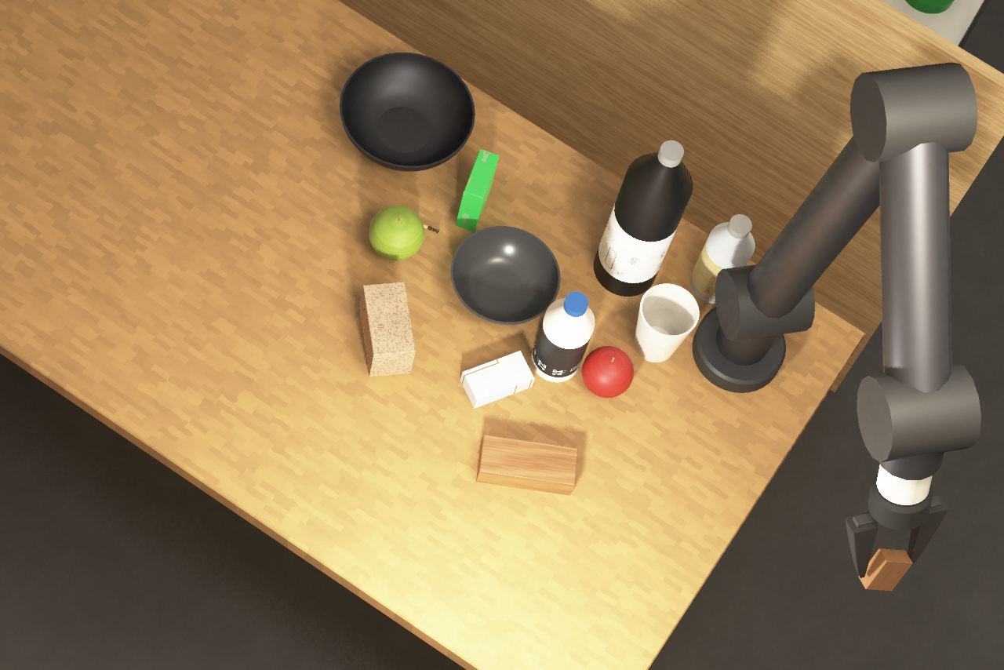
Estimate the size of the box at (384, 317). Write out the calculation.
Physical span ≈ 11.8 cm
Edges: (380, 284), (393, 373)
Apparent span = √((393 - 380)² + (373 - 284)²) = 90 px
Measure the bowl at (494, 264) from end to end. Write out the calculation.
Physical span ≈ 14.3 cm
Edges: (467, 237), (542, 312)
Apparent span = √((542 - 467)² + (312 - 237)²) = 106 px
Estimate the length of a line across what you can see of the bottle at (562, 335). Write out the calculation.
Physical span ≈ 6.3 cm
Edges: (540, 328), (586, 344)
Apparent span = √((586 - 540)² + (344 - 328)²) = 49 px
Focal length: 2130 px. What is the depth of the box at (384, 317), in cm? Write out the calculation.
Depth = focal length · physical span / apparent span = 2130 · 11.8 / 90 = 279.3 cm
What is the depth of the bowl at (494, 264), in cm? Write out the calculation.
Depth = focal length · physical span / apparent span = 2130 · 14.3 / 106 = 287.3 cm
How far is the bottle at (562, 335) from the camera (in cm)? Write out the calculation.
Depth = focal length · physical span / apparent span = 2130 · 6.3 / 49 = 273.9 cm
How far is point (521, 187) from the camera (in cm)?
296.9
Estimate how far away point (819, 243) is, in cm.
249.4
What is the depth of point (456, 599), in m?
2.686
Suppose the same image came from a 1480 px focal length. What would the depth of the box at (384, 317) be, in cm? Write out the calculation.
Depth = focal length · physical span / apparent span = 1480 · 11.8 / 90 = 194.0 cm
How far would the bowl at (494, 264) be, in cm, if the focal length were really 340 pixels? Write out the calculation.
Depth = focal length · physical span / apparent span = 340 · 14.3 / 106 = 45.9 cm
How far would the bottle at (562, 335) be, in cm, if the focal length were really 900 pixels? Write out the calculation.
Depth = focal length · physical span / apparent span = 900 · 6.3 / 49 = 115.7 cm
